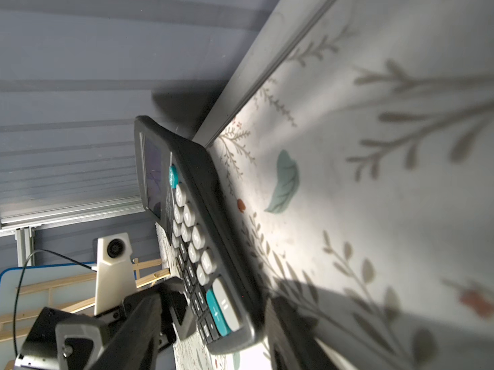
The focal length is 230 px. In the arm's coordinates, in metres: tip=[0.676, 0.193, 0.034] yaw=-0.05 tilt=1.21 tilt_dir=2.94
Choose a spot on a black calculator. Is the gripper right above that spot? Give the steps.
Black calculator: pixel (207, 261)
Spot straight below the gripper: (236, 303)
Gap right in the image ≈ -0.018 m
Gap up in the image ≈ 0.009 m
Image right, in the arm's axes = (cos(yaw), sin(yaw)) = (cos(-0.05), sin(-0.05)) = (0.999, -0.050)
Image up, in the arm's axes = (-sin(yaw), cos(yaw)) = (0.050, 0.999)
Move = gap right × image right + gap up × image up = -0.018 × (0.999, -0.050) + 0.009 × (0.050, 0.999) = (-0.018, 0.010) m
Target = tip + move = (0.676, 0.193) + (-0.018, 0.010) = (0.658, 0.203) m
Length of the move = √((-0.018)² + 0.010²) = 0.021 m
Lined up (within 0.02 m)? 0.021 ≥ 0.02, so no
